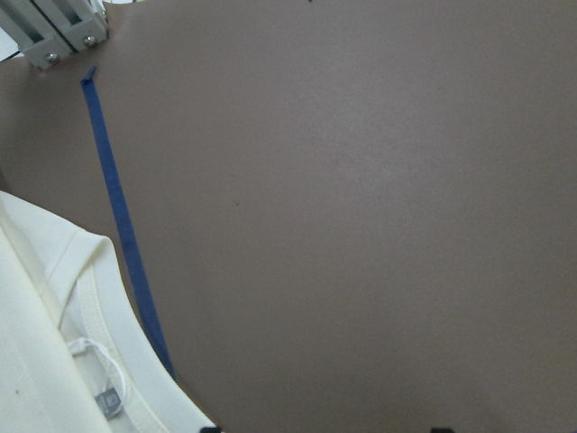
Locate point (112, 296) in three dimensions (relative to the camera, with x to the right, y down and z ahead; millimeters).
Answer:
(-108, 49, 253)

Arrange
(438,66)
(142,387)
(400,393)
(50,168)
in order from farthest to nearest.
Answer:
(50,168), (438,66), (142,387), (400,393)

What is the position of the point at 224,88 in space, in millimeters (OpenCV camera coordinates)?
(-47, -93, 306)

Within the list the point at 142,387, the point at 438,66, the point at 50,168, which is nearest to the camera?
the point at 142,387

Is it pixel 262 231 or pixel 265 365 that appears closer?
pixel 265 365

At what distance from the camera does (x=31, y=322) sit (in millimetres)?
253

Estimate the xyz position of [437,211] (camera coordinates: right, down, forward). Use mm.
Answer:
(86, -2, 242)

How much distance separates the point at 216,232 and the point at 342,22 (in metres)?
0.184

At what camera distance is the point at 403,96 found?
277mm

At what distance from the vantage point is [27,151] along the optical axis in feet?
1.038

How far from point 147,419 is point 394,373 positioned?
13.2 centimetres

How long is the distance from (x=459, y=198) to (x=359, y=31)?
0.485 ft

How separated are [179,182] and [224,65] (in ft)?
0.330

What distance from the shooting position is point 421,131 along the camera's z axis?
0.868 feet

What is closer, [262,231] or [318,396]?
[318,396]

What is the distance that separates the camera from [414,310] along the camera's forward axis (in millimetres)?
222

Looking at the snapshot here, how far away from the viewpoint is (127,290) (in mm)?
256

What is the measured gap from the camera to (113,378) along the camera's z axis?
0.765 ft

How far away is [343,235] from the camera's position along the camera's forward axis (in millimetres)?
246

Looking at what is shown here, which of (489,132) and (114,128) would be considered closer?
(489,132)

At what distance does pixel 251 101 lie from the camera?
298 mm

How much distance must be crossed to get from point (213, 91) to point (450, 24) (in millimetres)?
176

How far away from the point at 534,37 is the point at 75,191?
0.331 m
